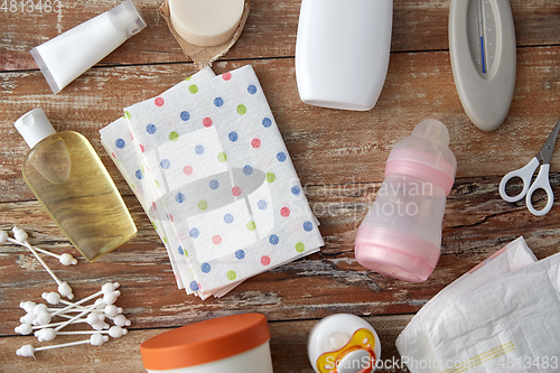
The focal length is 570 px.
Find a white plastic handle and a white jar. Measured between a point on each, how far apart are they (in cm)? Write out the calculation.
White plastic handle: pixel (543, 186), depth ≈ 48.2 cm
White jar: pixel (212, 347), depth ≈ 39.5 cm
Difference in the image plane ≈ 29.0 cm
Depth difference = 48.2 - 39.5 = 8.7 cm
Total distance = √(difference in the image plane² + depth difference²) = √(29.0² + 8.7²) = 30.3 cm
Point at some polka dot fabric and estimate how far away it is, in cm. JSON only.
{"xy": [216, 180], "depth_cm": 46.3}
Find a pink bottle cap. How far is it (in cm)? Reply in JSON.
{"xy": [395, 253], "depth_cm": 43.3}
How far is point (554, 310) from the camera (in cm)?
44.9
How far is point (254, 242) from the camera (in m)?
0.462
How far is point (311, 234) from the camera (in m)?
0.465
